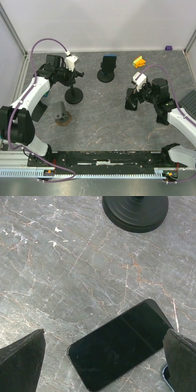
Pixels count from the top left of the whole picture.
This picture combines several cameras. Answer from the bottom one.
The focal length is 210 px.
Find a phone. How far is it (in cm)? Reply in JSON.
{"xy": [120, 343], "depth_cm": 28.8}
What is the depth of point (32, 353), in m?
0.121
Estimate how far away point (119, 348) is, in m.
0.286
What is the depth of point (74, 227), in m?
0.330
